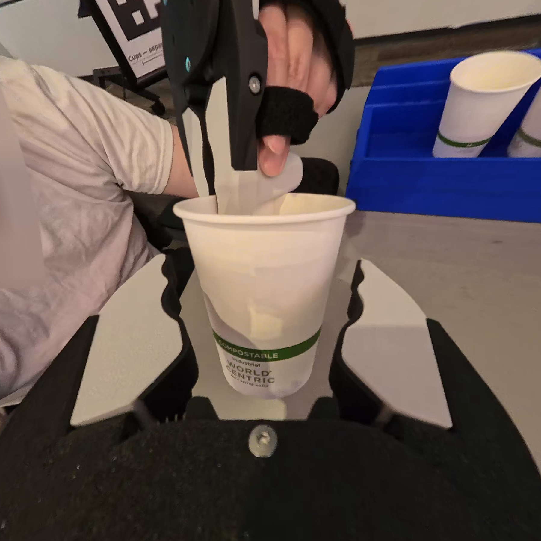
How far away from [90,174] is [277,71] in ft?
1.031

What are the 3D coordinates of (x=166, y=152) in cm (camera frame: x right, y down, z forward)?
(-14.7, -16.7, 34.0)

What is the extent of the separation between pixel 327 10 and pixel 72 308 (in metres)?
0.400

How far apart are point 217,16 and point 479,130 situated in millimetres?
379

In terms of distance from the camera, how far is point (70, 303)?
318mm

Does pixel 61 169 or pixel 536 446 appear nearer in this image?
pixel 536 446

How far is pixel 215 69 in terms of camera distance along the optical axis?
115 millimetres

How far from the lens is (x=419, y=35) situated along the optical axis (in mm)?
2037

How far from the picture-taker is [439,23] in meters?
1.939

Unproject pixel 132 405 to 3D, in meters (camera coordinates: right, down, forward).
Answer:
(-0.033, 0.032, 0.057)

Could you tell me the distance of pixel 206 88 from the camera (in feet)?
0.470

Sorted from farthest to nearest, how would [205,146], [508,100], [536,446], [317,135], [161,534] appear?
[317,135] → [508,100] → [536,446] → [205,146] → [161,534]

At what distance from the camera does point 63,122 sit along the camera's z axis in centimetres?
27.4

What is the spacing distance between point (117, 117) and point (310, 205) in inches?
12.48

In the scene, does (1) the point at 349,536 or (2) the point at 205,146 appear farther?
(2) the point at 205,146

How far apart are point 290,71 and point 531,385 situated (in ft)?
1.109

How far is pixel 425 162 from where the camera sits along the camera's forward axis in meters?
0.269

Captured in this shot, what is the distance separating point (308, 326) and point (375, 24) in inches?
115.82

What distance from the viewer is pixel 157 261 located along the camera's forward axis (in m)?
0.111

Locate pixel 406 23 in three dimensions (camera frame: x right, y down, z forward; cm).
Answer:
(108.7, -198.0, 199.0)

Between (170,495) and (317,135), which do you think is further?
(317,135)

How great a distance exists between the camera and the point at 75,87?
0.953 ft

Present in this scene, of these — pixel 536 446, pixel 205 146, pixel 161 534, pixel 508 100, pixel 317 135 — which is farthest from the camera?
pixel 317 135
